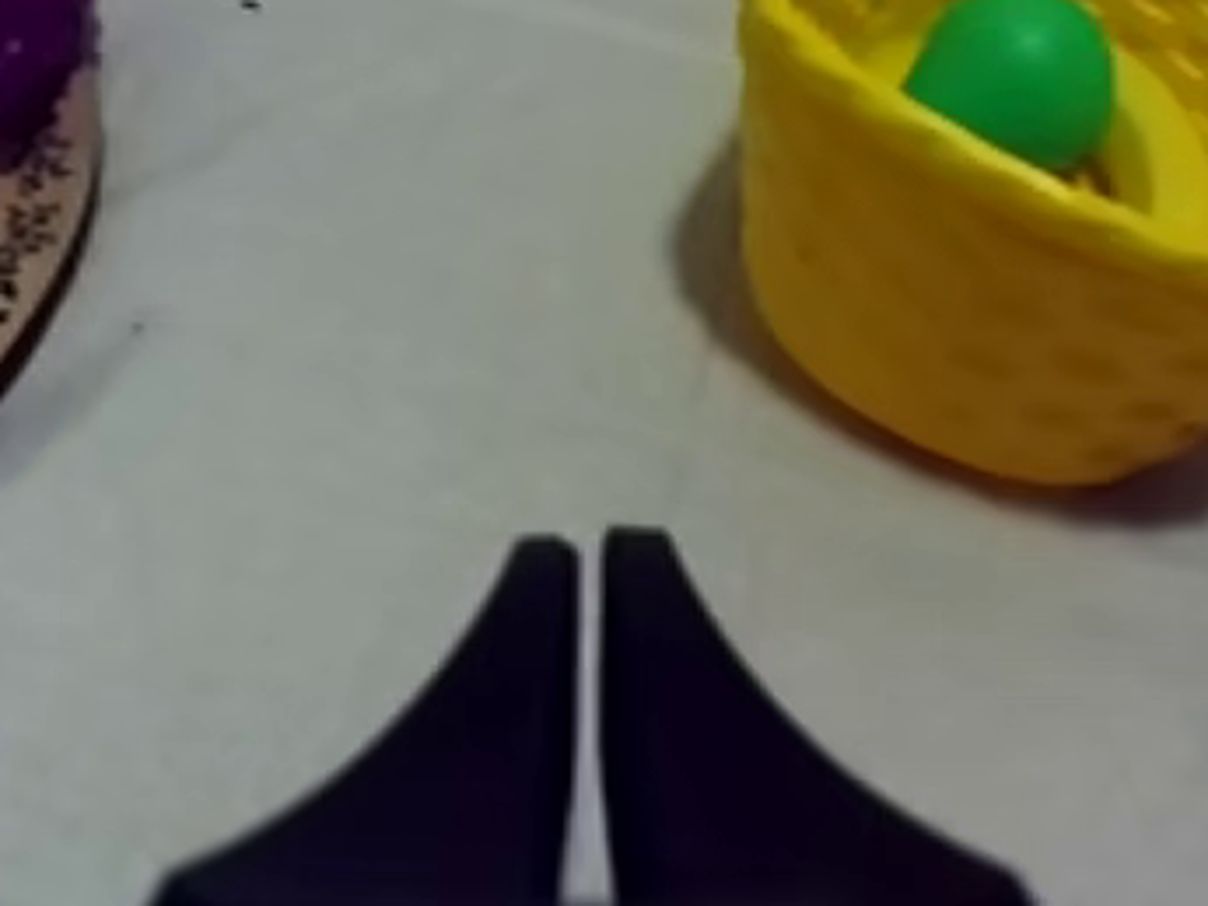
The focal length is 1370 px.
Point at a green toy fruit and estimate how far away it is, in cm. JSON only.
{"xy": [1010, 71], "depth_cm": 40.2}
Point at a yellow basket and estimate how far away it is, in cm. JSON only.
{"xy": [1052, 327], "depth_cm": 29.6}
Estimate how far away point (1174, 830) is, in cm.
28.3
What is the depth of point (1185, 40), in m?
0.447
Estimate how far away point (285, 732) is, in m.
0.268
